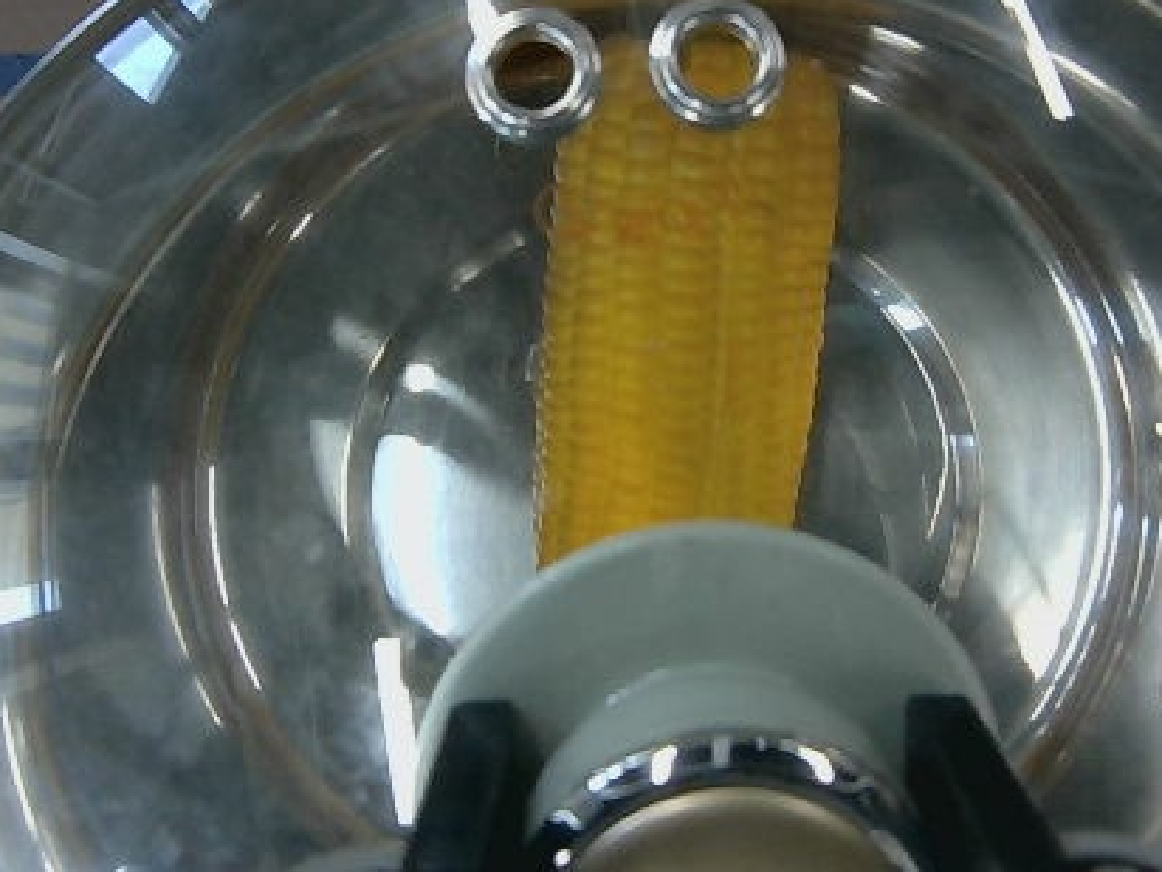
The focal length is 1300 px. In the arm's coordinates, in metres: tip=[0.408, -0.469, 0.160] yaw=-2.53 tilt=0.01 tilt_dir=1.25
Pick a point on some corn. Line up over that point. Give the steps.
Corn: pixel (686, 342)
Spot straight below the gripper: (708, 769)
Offset right in the picture ≈ 0.001 m
Offset up in the picture ≈ 0.043 m
Picture right, in the arm's axes = (cos(yaw), sin(yaw)) = (cos(-2.53), sin(-2.53)) = (-0.819, -0.574)
Picture up, in the arm's axes = (-sin(yaw), cos(yaw)) = (0.574, -0.819)
Move = offset right · picture right + offset up · picture up = 0.001 · (-0.819, -0.574) + 0.043 · (0.574, -0.819) = (0.024, -0.036) m
New position = tip + move = (0.408, -0.469) + (0.024, -0.036) = (0.432, -0.505) m
Distance to move = √(0.024² + (-0.036)²) = 0.043 m
Lined up already (within 0.02 m)? 0.043 ≥ 0.02, so no
